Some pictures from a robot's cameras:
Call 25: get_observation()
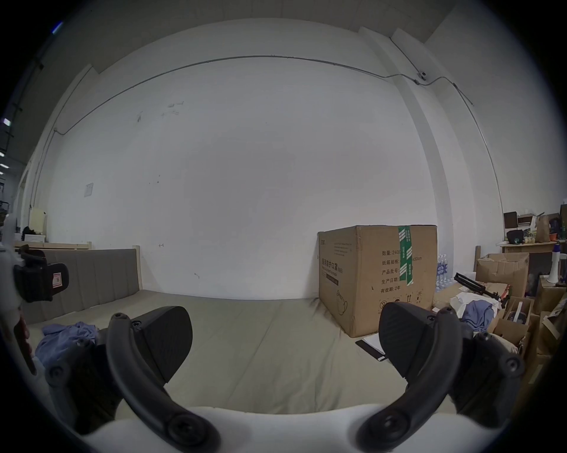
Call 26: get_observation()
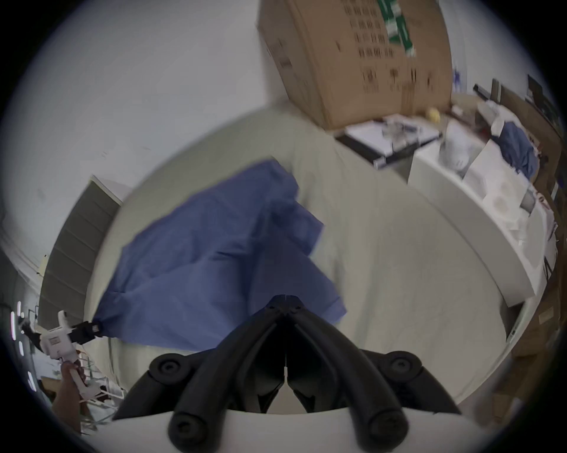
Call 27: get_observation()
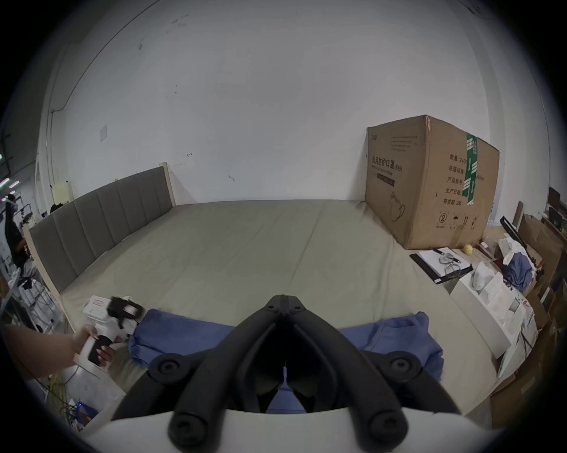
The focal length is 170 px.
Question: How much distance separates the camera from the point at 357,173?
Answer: 1008 millimeters

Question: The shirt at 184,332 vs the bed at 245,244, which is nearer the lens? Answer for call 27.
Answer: the shirt

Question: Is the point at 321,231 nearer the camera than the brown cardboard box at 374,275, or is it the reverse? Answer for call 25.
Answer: the brown cardboard box at 374,275

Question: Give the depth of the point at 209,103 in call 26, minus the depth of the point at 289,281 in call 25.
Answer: -490 millimeters

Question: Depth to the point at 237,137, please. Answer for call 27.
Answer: 992 millimeters

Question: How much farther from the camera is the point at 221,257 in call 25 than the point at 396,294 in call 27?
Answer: 815 millimeters

